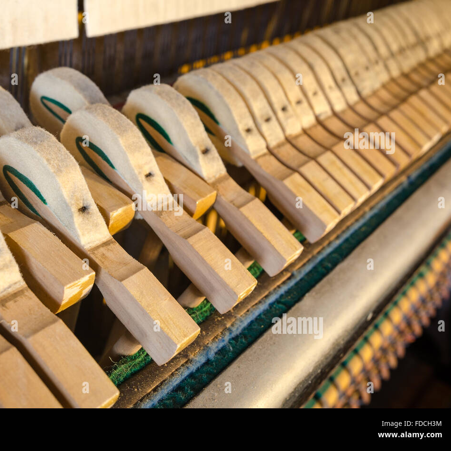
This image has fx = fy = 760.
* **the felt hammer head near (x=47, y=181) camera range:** 7.2 inches
